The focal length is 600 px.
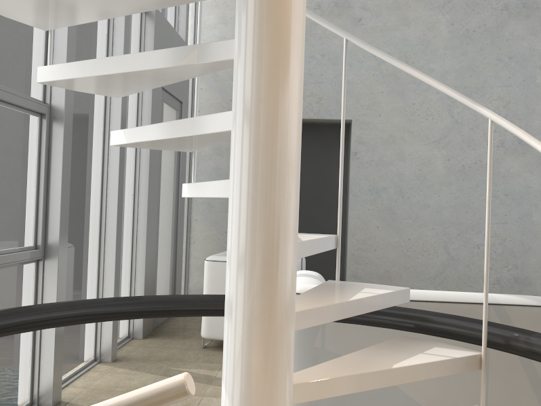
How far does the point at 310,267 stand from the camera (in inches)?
280

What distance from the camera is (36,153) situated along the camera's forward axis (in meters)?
3.16

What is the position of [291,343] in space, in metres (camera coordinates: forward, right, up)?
(1.66, 0.06, -0.39)

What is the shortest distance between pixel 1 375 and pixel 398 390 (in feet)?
6.33

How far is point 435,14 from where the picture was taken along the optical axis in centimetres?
665

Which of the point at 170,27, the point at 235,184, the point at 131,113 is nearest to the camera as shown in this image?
the point at 235,184

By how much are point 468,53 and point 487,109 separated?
4.77m

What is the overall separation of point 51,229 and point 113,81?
1.39 m

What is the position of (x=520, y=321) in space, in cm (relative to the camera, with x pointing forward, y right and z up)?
(294, 121, -57)

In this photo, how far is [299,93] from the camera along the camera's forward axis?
1660mm

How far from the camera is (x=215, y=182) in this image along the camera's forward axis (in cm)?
210

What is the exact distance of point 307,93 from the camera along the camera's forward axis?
6763mm

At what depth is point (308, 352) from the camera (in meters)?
3.03

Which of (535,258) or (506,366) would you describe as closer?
(506,366)

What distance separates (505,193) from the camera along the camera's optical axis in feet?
21.6

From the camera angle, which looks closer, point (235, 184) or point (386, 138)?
point (235, 184)

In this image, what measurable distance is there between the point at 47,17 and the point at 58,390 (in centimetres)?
210

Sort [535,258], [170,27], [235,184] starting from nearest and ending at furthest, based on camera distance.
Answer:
[235,184] → [170,27] → [535,258]

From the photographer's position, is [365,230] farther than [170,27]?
Yes

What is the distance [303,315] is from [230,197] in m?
0.47

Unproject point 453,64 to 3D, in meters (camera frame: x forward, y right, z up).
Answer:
(6.63, 2.02, 1.53)

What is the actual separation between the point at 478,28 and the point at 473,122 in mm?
1042

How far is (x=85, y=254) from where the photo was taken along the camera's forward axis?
3879 mm
